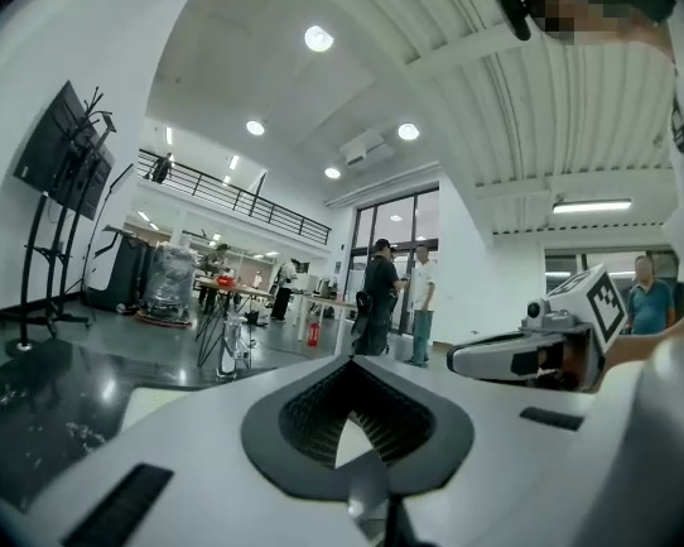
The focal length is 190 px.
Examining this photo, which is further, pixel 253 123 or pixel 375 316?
pixel 253 123

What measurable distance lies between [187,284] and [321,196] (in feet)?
22.362

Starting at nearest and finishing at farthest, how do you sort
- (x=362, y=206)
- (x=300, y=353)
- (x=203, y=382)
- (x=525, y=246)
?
(x=203, y=382) < (x=300, y=353) < (x=525, y=246) < (x=362, y=206)

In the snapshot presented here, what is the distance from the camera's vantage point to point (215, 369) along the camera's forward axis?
1413 mm

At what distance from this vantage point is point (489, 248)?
3731mm

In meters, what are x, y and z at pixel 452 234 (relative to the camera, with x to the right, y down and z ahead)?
(2.855, -1.003, 4.435)

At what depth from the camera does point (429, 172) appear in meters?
5.056

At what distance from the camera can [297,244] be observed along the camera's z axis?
703.3 cm

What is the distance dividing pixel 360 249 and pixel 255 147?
5243 millimetres

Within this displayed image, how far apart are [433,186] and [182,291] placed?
21.751 feet

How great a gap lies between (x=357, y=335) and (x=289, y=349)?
1.077 metres

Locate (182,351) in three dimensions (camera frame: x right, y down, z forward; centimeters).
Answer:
(-155.4, 77.3, 148.7)

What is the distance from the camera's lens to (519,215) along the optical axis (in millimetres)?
2617

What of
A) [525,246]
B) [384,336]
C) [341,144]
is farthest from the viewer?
[341,144]

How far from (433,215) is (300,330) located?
16.222 ft

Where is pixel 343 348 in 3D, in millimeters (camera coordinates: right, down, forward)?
(27, 1246, 3074)

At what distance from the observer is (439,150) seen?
5.217 ft

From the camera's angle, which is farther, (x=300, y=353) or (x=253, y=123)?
(x=253, y=123)

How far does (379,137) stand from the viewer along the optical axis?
4732mm

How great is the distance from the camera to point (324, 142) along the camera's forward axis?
5.500 m

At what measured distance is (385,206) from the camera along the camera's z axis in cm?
681.6

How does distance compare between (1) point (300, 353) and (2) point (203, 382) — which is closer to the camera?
(2) point (203, 382)

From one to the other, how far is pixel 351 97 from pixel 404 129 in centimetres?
158.3
